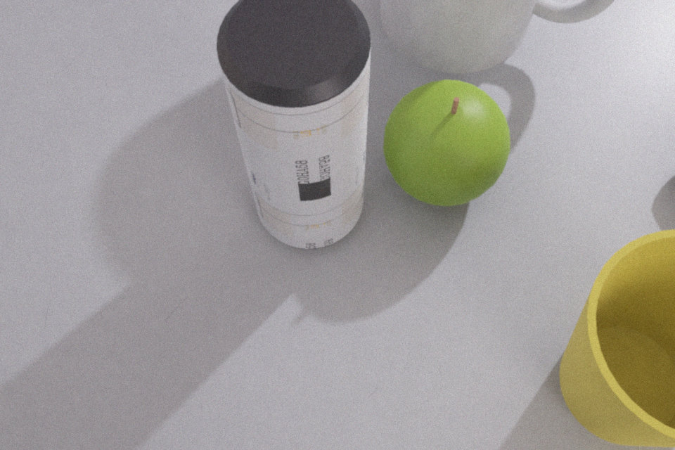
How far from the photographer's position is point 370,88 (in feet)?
1.317

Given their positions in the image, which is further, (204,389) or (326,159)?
(204,389)

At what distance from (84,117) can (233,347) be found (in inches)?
6.00

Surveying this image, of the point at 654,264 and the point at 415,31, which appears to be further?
the point at 415,31

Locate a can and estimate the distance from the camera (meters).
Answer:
(300, 112), 0.248 meters

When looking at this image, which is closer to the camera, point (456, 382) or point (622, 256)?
point (622, 256)

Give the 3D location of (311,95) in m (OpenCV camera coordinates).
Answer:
(-0.009, -0.042, 0.244)

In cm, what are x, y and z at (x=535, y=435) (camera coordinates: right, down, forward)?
(8.7, 9.3, 32.7)

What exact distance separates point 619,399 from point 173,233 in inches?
8.61

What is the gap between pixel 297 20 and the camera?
0.832 ft

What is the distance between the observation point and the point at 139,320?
350 millimetres

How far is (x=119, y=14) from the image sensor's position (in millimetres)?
424

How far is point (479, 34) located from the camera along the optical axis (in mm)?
375

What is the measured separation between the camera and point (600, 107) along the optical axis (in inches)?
15.56

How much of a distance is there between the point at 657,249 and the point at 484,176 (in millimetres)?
83

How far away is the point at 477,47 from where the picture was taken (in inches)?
15.16

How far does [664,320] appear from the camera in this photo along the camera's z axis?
1.067 ft

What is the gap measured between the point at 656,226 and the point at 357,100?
0.620 feet
